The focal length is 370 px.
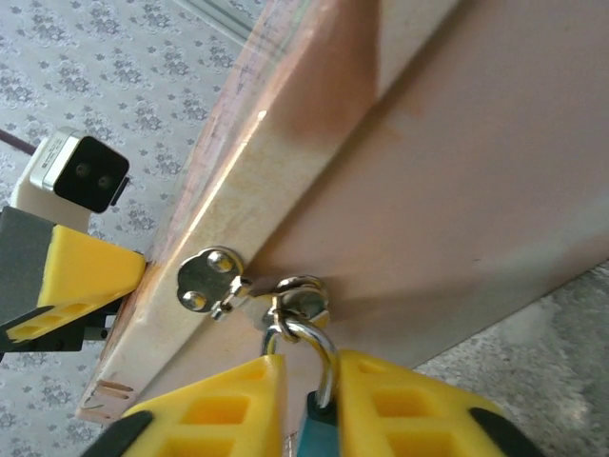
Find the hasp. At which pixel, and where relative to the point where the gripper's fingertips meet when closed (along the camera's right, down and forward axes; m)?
(214, 281), offset (-0.022, -0.024, -0.009)

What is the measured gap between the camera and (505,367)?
0.315ft

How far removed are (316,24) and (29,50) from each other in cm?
76.3

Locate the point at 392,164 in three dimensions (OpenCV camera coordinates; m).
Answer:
(0.016, -0.012, 0.067)

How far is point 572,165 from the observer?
67 millimetres

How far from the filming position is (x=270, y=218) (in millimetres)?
73

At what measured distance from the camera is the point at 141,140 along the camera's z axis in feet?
2.226

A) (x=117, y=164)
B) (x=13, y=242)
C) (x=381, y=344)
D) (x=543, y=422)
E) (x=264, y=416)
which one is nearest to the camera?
(x=264, y=416)

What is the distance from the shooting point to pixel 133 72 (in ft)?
2.177

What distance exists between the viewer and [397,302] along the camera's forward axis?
9.6 cm

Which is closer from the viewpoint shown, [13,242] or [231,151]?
[231,151]

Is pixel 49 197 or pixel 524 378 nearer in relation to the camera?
pixel 524 378

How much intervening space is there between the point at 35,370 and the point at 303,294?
2.535ft

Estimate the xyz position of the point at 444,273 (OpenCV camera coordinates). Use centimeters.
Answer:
(3.3, 1.1, 8.7)

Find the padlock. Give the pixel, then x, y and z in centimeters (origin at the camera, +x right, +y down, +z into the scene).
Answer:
(317, 433), at (0.3, 4.6, 8.2)

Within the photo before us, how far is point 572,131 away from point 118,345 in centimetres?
12.8

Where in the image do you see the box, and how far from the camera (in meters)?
[457, 152], 0.065 meters

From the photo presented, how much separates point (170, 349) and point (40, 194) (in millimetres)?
166

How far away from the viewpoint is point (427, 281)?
0.089 m

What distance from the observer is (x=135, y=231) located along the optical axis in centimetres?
68.9
